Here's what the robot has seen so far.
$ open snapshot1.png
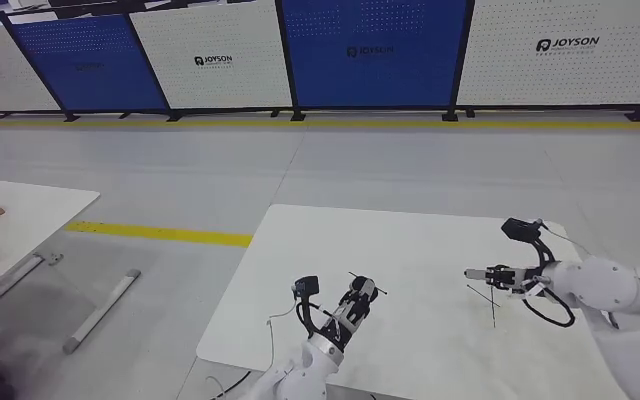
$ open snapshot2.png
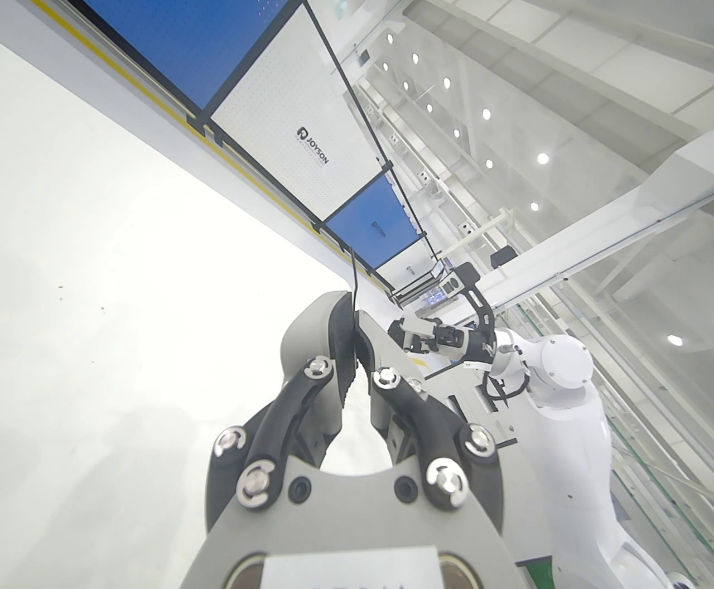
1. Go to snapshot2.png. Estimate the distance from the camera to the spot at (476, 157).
4.87 metres.
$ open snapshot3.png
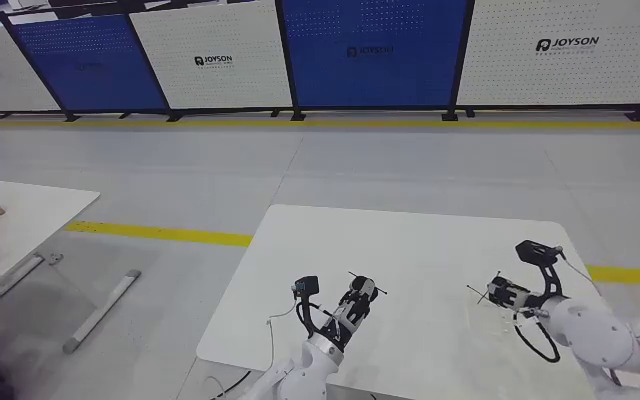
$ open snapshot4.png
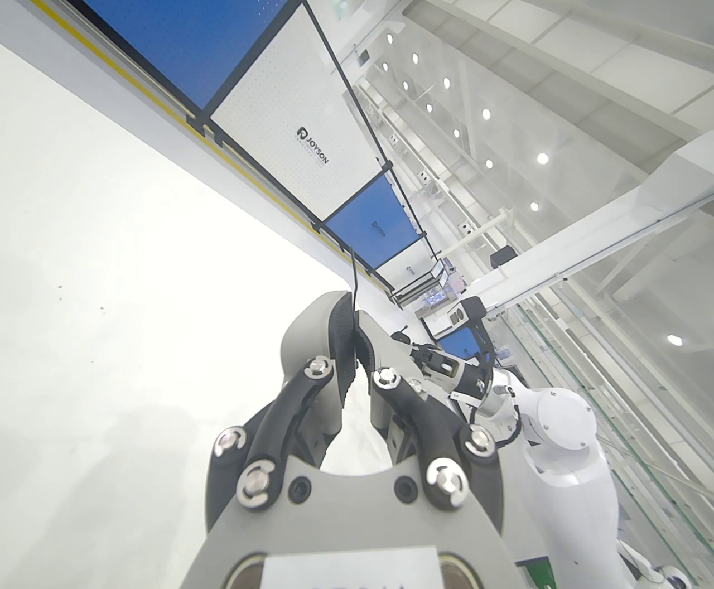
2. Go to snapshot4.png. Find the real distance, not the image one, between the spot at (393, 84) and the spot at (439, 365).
7.29 metres.
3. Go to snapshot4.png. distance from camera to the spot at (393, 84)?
5.52 metres.
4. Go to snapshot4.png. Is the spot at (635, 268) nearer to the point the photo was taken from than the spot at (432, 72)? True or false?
True.
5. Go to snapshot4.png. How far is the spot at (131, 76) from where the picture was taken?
1.43 metres.
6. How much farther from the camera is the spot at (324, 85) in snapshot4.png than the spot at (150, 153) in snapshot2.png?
1.35 metres.
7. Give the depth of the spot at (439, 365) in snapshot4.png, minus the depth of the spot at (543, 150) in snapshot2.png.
-3.38 metres.
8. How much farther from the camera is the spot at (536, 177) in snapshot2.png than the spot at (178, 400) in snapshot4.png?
3.83 metres.
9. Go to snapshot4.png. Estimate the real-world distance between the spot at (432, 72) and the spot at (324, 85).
4.62 metres.
